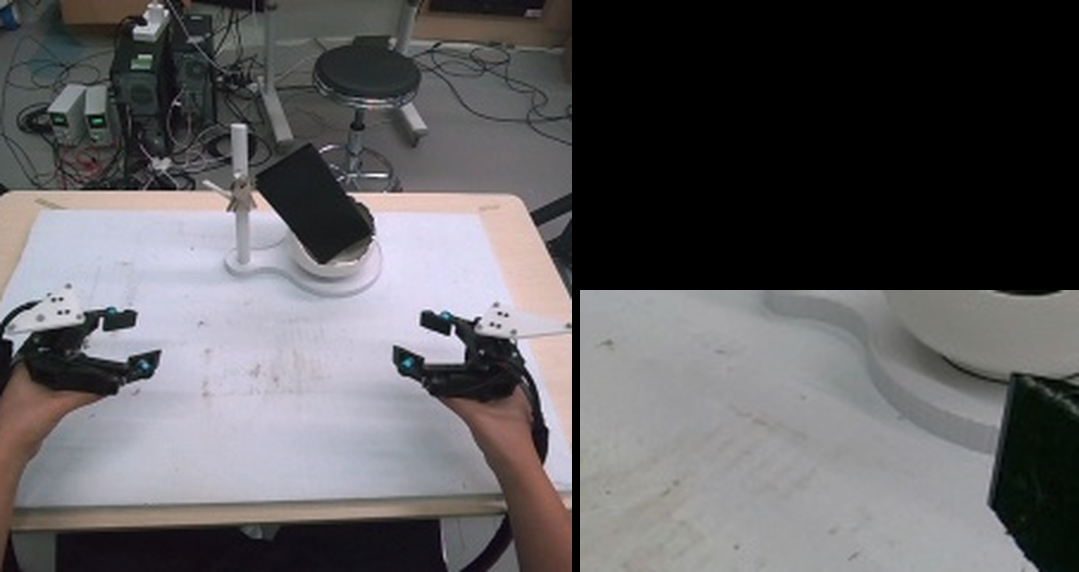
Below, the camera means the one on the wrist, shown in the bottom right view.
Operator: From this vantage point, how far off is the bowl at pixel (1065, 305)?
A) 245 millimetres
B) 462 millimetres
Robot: A) 245 millimetres
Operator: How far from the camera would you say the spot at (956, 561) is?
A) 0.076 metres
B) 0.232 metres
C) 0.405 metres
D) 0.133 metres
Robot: B) 0.232 metres
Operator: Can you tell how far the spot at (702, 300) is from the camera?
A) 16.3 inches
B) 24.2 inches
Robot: A) 16.3 inches
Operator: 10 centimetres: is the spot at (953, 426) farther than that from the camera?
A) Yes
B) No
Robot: A) Yes
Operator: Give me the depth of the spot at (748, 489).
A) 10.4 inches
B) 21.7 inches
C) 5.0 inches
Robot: A) 10.4 inches
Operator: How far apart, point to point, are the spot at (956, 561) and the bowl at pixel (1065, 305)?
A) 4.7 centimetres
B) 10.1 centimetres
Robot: B) 10.1 centimetres
